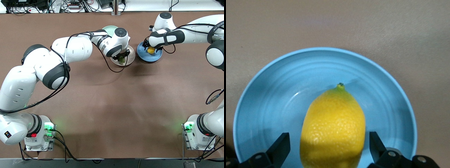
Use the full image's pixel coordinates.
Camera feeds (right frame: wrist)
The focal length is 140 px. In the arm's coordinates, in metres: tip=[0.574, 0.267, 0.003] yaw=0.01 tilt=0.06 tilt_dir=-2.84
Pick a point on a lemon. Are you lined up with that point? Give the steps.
Lemon: at (332, 128)
Spot straight below the gripper: (330, 131)
Offset right in the picture: about 0.010 m
Offset up in the picture: about 0.033 m
Picture right, in the arm's axes = (cos(yaw), sin(yaw)) = (cos(0.01), sin(0.01)) = (1.000, 0.010)
Picture up, in the arm's axes = (-sin(yaw), cos(yaw)) = (-0.010, 1.000)
Move = offset right * picture right + offset up * picture up = 0.010 * (1.000, 0.010) + 0.033 * (-0.010, 1.000) = (0.010, 0.033) m
Target = tip + move = (0.574, 0.267) + (0.010, 0.033) = (0.584, 0.300) m
Distance to move = sqrt(0.010^2 + 0.033^2) = 0.034 m
Lined up (within 0.02 m)? 0.034 >= 0.02, so no
